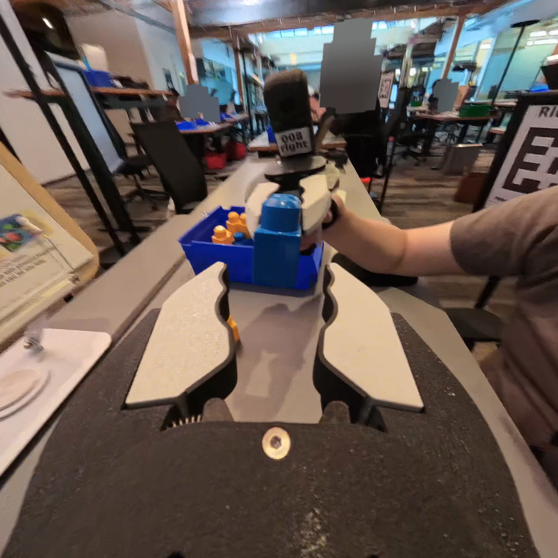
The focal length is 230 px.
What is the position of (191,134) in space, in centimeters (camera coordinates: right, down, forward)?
(-147.0, -241.7, 391.4)

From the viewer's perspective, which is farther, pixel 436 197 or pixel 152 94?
pixel 436 197

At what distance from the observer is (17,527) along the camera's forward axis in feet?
0.14

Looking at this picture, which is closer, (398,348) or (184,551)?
(184,551)

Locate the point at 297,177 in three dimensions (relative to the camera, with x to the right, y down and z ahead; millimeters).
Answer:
(20, -112, 258)

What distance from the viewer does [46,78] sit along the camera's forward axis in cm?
402.4

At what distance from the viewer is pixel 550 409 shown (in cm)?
30.3

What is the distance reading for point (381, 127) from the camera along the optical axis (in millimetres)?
1954

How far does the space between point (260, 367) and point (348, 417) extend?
0.32 meters

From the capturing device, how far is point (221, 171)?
4409 millimetres

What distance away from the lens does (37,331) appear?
1.194 ft

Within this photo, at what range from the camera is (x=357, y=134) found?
189.9 centimetres

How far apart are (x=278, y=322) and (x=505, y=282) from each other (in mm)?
1947

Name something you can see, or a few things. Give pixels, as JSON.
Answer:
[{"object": "orange block", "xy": [234, 329]}]

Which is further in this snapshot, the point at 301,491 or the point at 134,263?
the point at 134,263

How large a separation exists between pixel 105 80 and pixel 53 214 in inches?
89.25

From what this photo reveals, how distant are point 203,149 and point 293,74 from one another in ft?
15.52

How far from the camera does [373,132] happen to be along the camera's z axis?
1953mm
